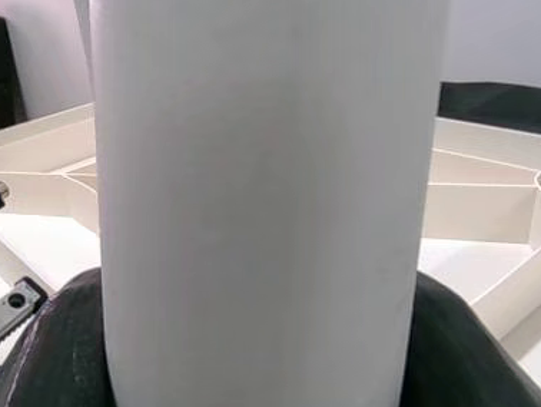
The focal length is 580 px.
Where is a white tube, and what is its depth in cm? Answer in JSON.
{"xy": [268, 26], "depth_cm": 5.0}
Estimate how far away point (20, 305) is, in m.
0.204
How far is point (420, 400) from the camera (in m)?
0.062
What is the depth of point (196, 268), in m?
0.054
